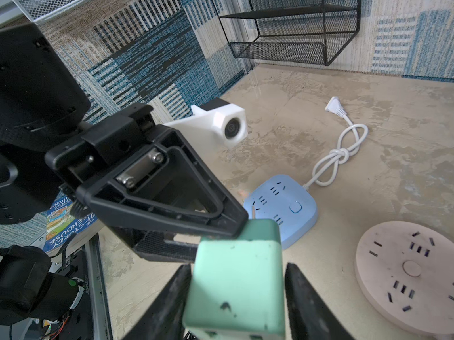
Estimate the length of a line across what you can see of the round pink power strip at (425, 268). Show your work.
Physical size: about 10.2 cm
Opposite edges: (392, 322), (445, 237)
Size in the image = sqrt((445 - 392)^2 + (322 - 237)^2) = 100 px
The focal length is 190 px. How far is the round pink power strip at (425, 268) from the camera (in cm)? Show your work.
Distance from the camera = focal length * physical size / size in the image = 190 * 10.2 / 100 = 19.4 cm
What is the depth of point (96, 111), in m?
0.542
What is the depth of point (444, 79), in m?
0.374
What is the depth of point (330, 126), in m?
0.398
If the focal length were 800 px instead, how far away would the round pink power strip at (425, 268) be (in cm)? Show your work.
Distance from the camera = focal length * physical size / size in the image = 800 * 10.2 / 100 = 81.6 cm
